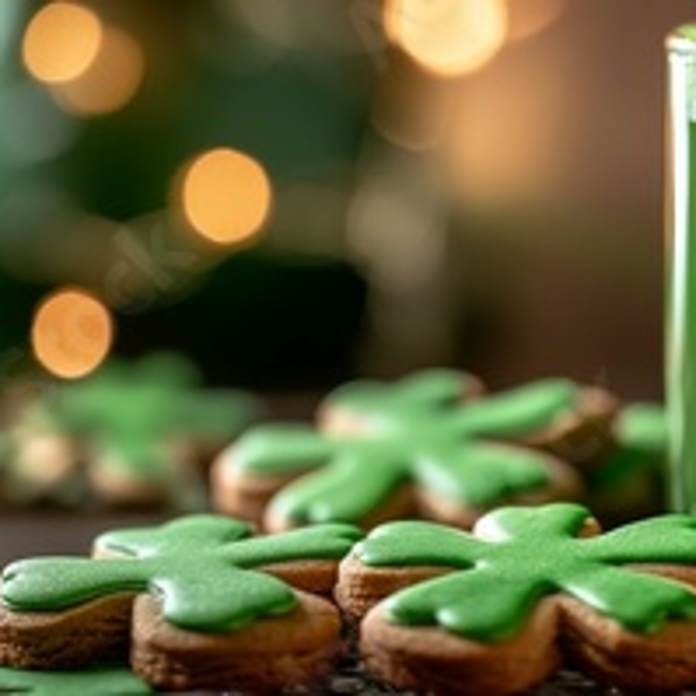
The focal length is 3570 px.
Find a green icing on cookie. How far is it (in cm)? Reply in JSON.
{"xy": [540, 568], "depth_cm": 59.2}
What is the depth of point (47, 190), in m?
0.88
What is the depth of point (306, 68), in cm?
91.8
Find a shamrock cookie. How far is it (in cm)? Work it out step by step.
Position in the image: (417, 452)
Edge pixels: (215, 480), (610, 424)
Size in the image = √((610 − 215)² + (480 − 424)²) = 399 px
Physical size ≈ 8.0 cm
Distance = focal length × physical size ÷ size in the image = 3570 × 8.0 ÷ 399 = 71.6 cm
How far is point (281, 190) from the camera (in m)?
0.94
